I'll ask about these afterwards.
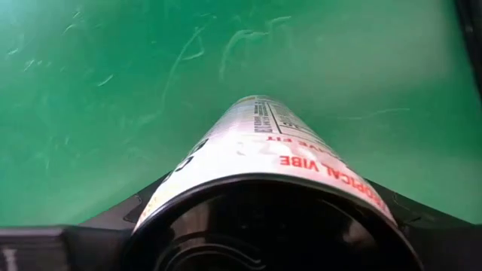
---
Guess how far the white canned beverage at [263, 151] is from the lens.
2.9 inches.
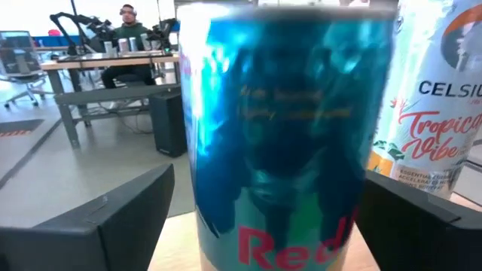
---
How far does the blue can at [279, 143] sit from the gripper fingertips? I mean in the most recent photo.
2.2 inches.
